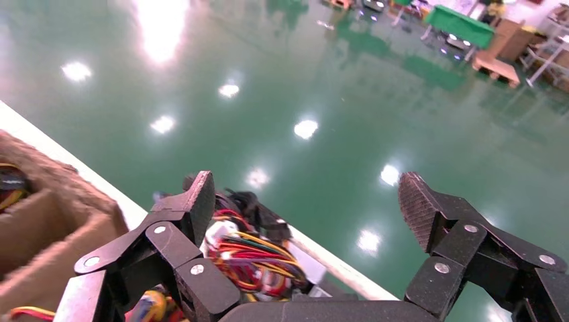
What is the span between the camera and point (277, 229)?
447 mm
